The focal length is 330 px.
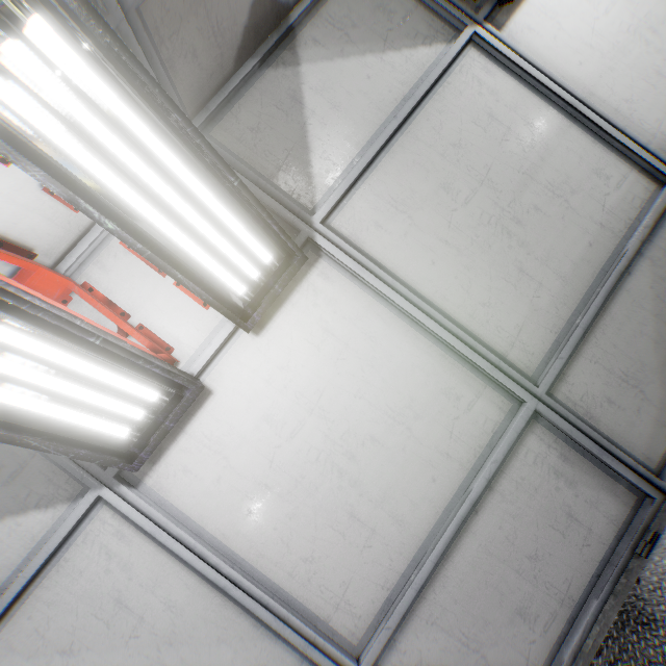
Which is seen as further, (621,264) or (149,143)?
(621,264)

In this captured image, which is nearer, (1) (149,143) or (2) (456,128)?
(1) (149,143)

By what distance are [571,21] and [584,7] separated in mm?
171

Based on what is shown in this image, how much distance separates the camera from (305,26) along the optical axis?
241 cm

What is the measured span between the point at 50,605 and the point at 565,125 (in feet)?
15.1

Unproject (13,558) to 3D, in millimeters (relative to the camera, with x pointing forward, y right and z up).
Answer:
(1921, -1846, -1300)

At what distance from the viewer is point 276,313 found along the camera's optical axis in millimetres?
2178

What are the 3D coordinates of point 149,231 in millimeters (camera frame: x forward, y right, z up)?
(1538, -848, 469)

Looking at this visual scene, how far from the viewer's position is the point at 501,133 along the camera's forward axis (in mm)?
2436

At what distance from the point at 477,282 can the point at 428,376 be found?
29.1 inches

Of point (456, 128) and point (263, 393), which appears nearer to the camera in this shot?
point (263, 393)

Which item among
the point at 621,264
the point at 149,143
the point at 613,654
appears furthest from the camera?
the point at 621,264

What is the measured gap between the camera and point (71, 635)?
74.9 inches

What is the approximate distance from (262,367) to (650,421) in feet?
8.76

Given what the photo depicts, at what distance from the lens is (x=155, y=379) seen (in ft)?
6.11

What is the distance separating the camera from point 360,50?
242 centimetres

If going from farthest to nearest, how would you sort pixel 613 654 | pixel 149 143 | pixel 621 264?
1. pixel 621 264
2. pixel 613 654
3. pixel 149 143

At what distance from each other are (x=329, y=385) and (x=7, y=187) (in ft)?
6.36

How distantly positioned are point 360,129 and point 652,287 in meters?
2.38

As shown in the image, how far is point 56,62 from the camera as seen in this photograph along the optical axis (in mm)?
1194

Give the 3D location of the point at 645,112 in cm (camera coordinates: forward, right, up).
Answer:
(254, 239, 168)

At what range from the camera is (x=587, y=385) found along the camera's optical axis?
2.28 m

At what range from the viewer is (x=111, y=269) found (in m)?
2.13
